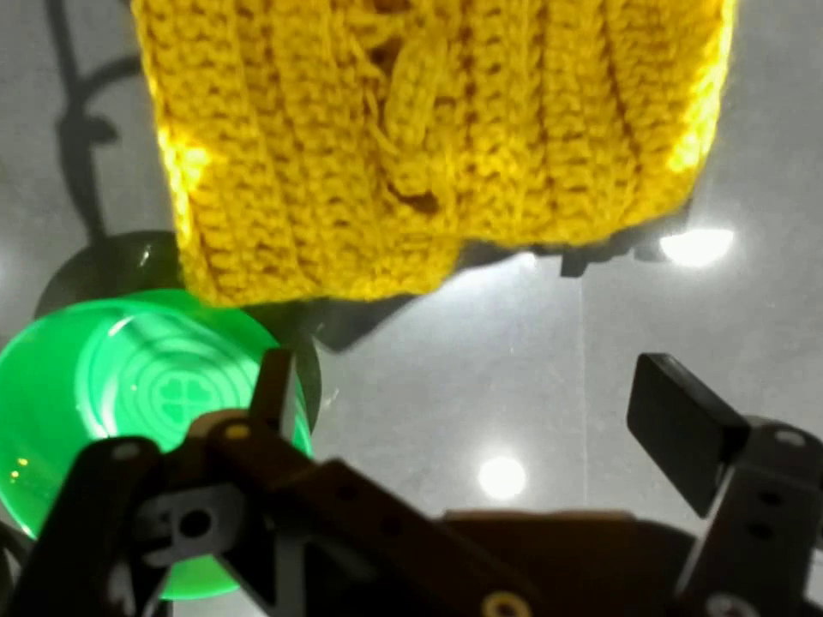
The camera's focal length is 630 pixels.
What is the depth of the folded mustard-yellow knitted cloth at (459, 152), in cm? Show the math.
True span ≈ 15.8 cm
Opposite edges: (162, 152), (706, 152)
Apparent span = 706 - 162 = 544 px
Depth = focal length × true span / apparent span = 630 × 15.8 / 544 = 18.3 cm
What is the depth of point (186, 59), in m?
0.169
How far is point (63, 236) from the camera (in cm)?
24.3
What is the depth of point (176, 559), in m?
0.114
